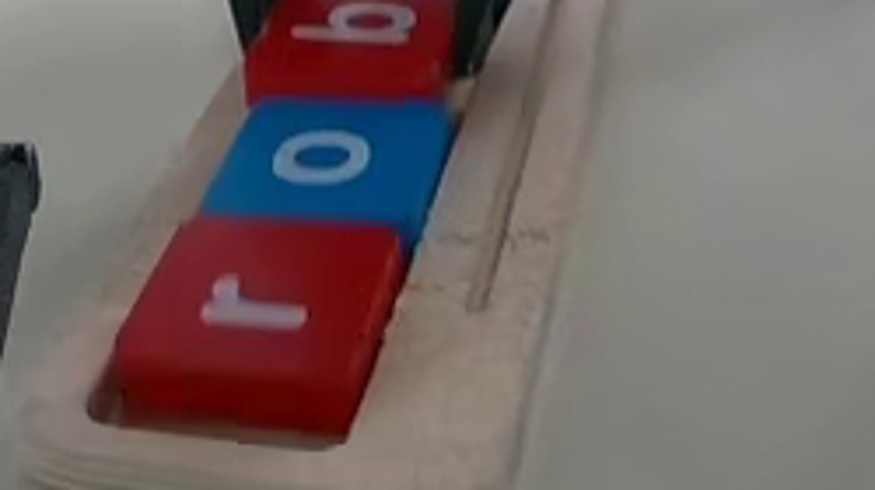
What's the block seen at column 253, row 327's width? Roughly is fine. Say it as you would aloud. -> thirty-two millimetres
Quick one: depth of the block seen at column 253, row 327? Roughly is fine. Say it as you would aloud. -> one hundred sixty-eight millimetres
